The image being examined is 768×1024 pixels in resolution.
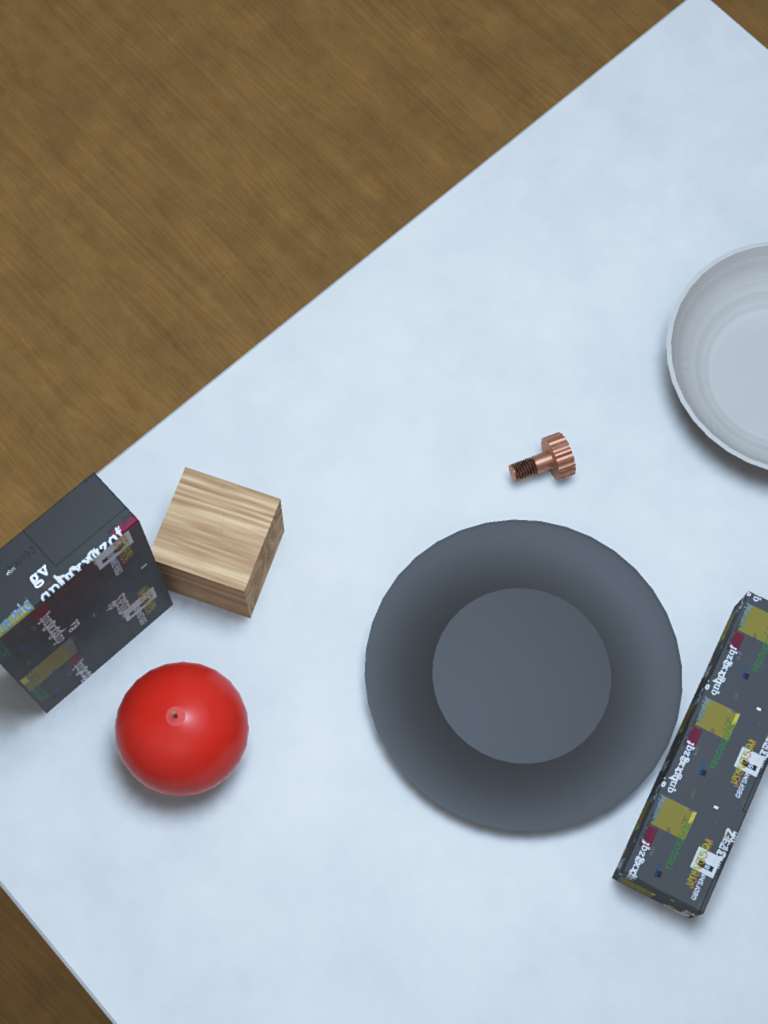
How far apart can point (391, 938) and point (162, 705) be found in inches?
7.47

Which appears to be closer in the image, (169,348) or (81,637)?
(81,637)

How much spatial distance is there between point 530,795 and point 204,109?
1.312 m

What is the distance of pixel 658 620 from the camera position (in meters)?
0.922

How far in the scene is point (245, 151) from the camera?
76.40 inches

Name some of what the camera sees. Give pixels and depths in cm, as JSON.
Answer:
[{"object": "cube", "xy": [218, 541], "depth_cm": 88.3}]

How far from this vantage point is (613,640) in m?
0.925

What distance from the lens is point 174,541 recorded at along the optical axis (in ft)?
2.895

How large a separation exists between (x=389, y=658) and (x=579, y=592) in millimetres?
125

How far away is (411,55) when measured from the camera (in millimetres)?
1994

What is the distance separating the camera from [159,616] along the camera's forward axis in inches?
36.60

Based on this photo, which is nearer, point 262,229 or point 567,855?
point 567,855

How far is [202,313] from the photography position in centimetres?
186.5

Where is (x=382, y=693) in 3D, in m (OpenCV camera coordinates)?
(-0.001, 0.108, 0.904)

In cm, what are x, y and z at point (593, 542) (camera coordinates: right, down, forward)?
(12.9, 1.9, 93.6)

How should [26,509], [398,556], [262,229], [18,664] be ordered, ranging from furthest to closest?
[262,229] > [26,509] > [398,556] > [18,664]

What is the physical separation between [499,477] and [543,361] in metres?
0.087

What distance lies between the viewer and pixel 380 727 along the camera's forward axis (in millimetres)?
896
